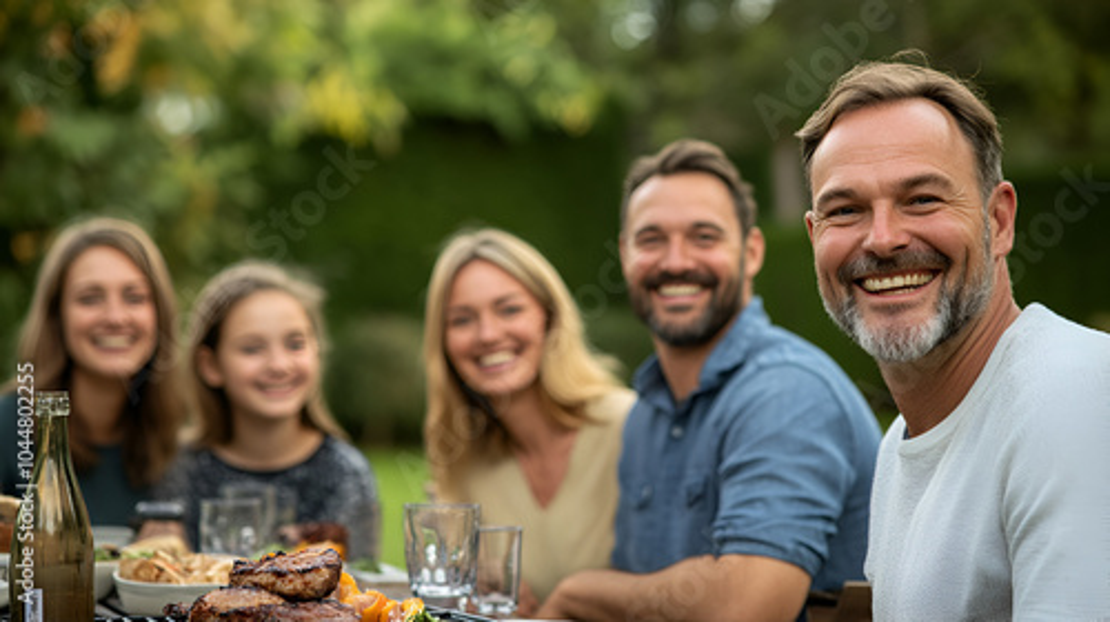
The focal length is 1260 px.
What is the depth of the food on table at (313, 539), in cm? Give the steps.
Edge pixels: (278, 530), (348, 542)
Physical size ≈ 18.4 cm
Size in the image = √((348 - 278)² + (542 - 530)²) = 71 px
Distance = focal length · physical size / size in the image = 1260 · 18.4 / 71 = 326.5 cm
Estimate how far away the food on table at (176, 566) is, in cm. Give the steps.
Edge pixels: (118, 564), (230, 572)
Physical size ≈ 22.7 cm
Size in the image = √((230 - 118)² + (572 - 564)²) = 112 px
Distance = focal length · physical size / size in the image = 1260 · 22.7 / 112 = 255.4 cm
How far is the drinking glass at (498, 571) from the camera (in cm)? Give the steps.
Edge pixels: (502, 526), (495, 617)
Physical size ≈ 19.0 cm
Size in the image = √((502 - 495)² + (617 - 526)²) = 91 px
Distance = focal length · physical size / size in the image = 1260 · 19.0 / 91 = 263.1 cm
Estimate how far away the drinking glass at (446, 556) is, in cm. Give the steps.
Edge pixels: (442, 504), (442, 606)
Physical size ≈ 20.9 cm
Size in the image = 606 - 504 = 102 px
Distance = focal length · physical size / size in the image = 1260 · 20.9 / 102 = 258.2 cm
